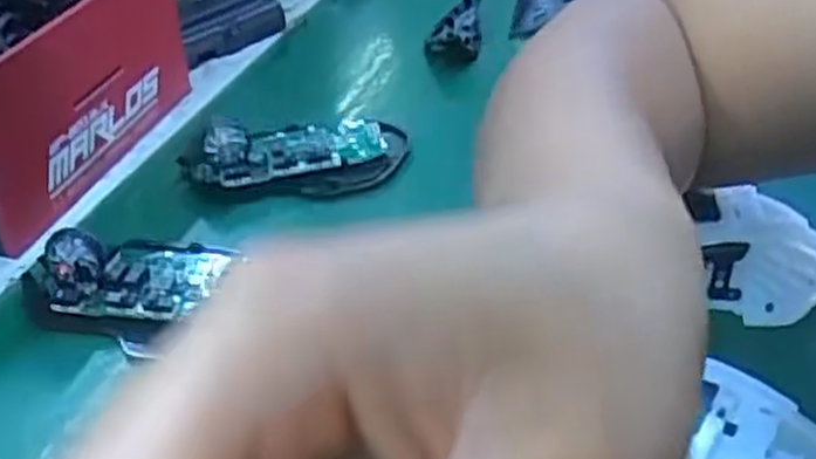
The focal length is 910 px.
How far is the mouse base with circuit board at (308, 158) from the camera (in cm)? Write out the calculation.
Opposite edges: (179, 161), (409, 154)
Actual size ≈ 12.0 cm
Size in the image = √((409 - 179)² + (161 - 154)²) = 230 px
Depth = focal length × actual size / size in the image = 910 × 12.0 / 230 = 47.5 cm
